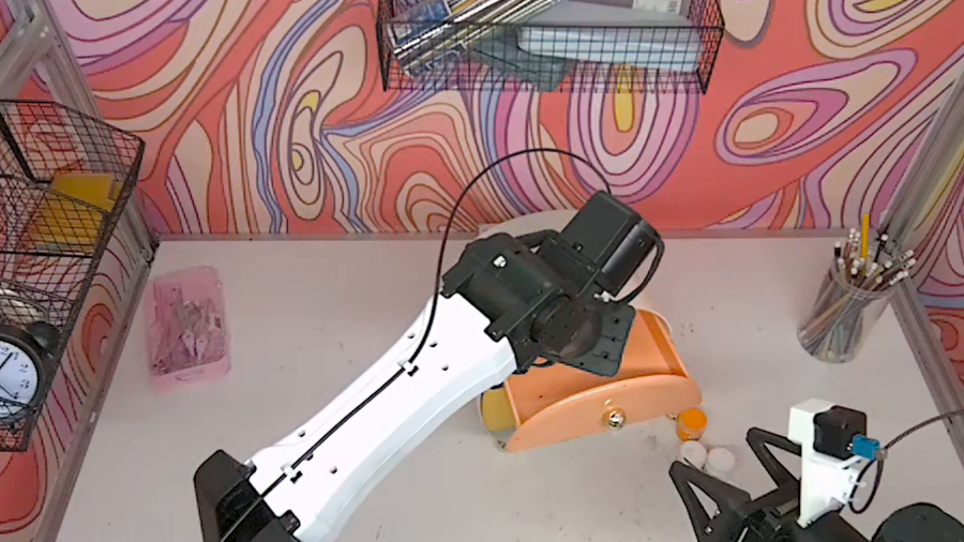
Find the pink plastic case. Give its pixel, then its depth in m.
(185, 331), 1.091 m
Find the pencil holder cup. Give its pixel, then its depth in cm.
(865, 267), 96.9 cm
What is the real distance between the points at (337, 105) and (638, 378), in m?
0.601
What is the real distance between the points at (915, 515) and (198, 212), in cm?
105.4
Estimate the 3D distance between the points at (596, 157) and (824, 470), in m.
0.686
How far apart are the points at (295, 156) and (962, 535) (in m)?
0.946
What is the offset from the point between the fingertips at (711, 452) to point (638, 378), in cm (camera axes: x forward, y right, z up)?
6.2, -5.2, 6.0
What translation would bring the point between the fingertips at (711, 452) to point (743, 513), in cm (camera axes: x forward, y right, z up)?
-10.2, -0.5, -2.8
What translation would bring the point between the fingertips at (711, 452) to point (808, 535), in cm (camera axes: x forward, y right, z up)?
-9.2, 4.8, -4.7
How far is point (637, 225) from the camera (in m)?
0.576
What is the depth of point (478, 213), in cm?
124.2
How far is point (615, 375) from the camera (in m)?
0.679
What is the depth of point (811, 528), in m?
0.605
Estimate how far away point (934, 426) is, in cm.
56.3
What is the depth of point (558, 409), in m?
0.761
